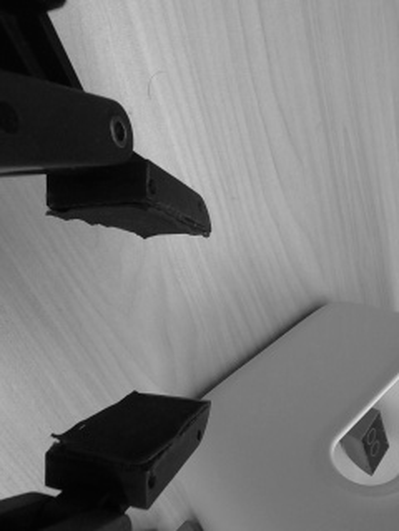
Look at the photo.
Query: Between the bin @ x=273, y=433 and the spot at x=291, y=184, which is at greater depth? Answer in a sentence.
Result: Depth comparison of the bin @ x=273, y=433 and the spot at x=291, y=184: the farther is the spot at x=291, y=184.
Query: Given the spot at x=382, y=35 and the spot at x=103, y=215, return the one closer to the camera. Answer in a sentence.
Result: Measured from the camera, the closer of the spot at x=382, y=35 and the spot at x=103, y=215 is the spot at x=103, y=215.
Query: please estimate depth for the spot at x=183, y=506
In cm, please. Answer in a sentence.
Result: The spot at x=183, y=506 lies at roughly 22 cm from the camera.
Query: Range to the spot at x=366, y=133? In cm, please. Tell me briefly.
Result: The spot at x=366, y=133 is at a depth of 26 cm.
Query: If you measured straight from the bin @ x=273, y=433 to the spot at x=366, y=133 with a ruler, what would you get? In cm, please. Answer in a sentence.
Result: The straight-line distance between the bin @ x=273, y=433 and the spot at x=366, y=133 is 22 cm.
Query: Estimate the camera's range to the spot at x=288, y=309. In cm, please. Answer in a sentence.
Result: From the lens, the spot at x=288, y=309 is about 25 cm away.
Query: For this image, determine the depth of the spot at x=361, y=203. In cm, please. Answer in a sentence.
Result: The estimated depth of the spot at x=361, y=203 from the camera is 27 cm.
